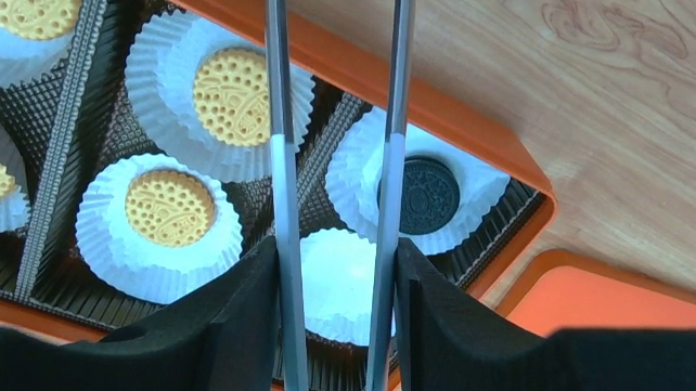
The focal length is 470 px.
If a robot told to pick up whichever of the golden cookie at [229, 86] or the lid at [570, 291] is on the left grabbed the wrong one, which did it grab?
the lid
To get the golden cookie sliding toward the lid, which side of it do I hit, left or right, camera view?
left
